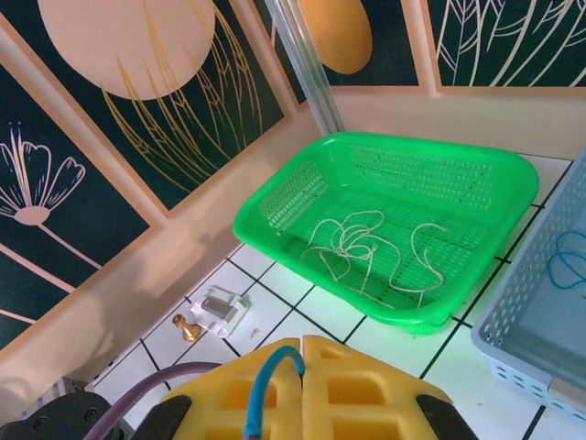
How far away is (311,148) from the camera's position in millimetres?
634

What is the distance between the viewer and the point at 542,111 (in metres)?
0.486

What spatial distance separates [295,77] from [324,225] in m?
0.336

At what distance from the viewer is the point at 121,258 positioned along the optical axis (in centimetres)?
63.5

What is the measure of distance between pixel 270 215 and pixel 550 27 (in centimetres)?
44.6

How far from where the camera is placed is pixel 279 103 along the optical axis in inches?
29.21

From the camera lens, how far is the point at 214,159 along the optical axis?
0.691 m

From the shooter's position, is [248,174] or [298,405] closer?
[298,405]

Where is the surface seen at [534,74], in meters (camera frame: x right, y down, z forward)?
(0.312, -0.193, 0.463)

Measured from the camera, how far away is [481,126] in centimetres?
57.0

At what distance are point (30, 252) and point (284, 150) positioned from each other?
1.613 feet

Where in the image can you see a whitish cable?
(368,250)

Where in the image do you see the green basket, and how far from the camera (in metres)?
[276,211], 0.620 metres

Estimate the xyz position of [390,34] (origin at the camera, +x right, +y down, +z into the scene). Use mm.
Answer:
(156, -302, 572)

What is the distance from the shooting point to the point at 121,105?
1.863 ft

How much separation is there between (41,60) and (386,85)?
540 mm

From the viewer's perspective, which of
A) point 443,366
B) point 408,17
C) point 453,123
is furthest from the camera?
point 453,123

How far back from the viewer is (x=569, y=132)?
479 millimetres
